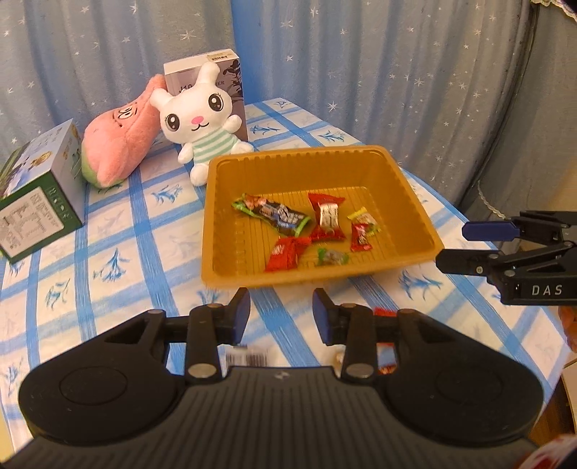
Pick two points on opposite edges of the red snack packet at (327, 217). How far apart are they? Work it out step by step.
Physical span: about 6.4 cm
Endpoints: (326, 194), (328, 240)
Span in pixels = sqrt((328 - 326)^2 + (240 - 194)^2) = 46 px
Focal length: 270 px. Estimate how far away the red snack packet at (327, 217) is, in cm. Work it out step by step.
Distance from the camera = focal length * physical span / span in pixels = 270 * 6.4 / 46 = 37.6 cm
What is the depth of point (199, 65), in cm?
38.3
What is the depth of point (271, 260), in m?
0.317
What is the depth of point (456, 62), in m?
0.729
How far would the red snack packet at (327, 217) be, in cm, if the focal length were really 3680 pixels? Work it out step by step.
Distance from the camera = focal length * physical span / span in pixels = 3680 * 6.4 / 46 = 512.0 cm
